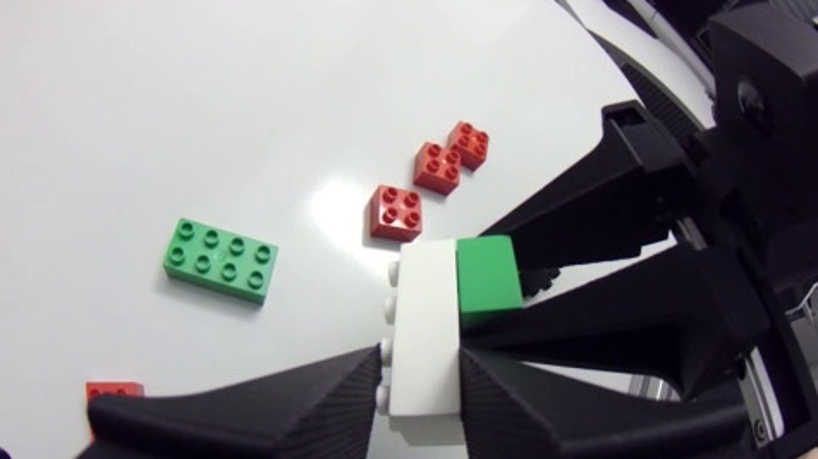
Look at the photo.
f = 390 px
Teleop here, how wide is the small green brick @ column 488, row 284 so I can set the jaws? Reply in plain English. The width of the small green brick @ column 488, row 284 is 2.1 centimeters.
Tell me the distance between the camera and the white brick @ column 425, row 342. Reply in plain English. The scene depth at the white brick @ column 425, row 342 is 11.8 centimeters.
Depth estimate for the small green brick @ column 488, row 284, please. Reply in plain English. The small green brick @ column 488, row 284 is at a depth of 12.3 centimeters.
